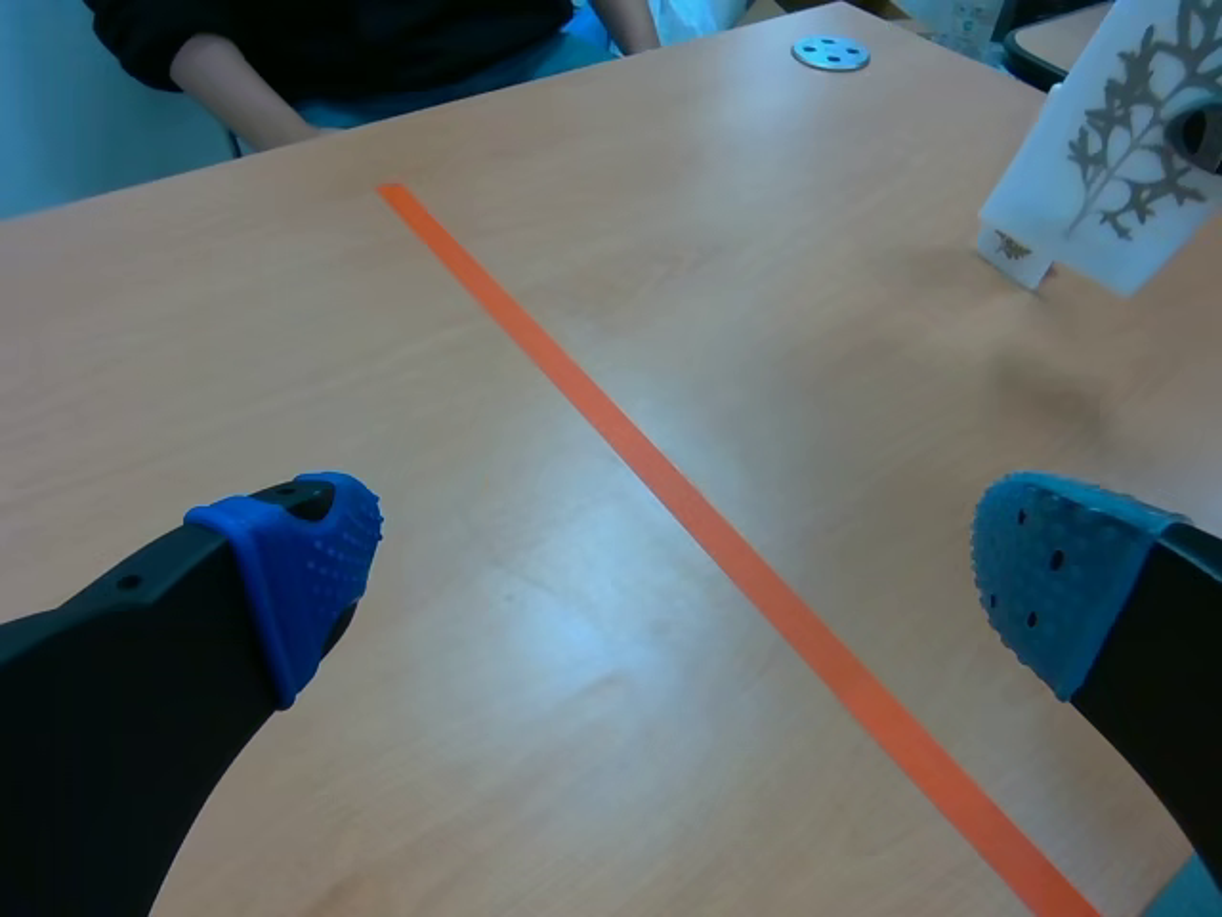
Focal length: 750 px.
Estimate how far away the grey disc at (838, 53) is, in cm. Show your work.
Real span ≈ 7.9 cm
Endpoints: (793, 53), (869, 53)
Apparent span = 869 - 793 = 76 px
Distance = focal length × real span / apparent span = 750 × 7.9 / 76 = 78.0 cm
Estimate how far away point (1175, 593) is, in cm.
8.0
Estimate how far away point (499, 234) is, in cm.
52.6
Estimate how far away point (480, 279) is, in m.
0.49
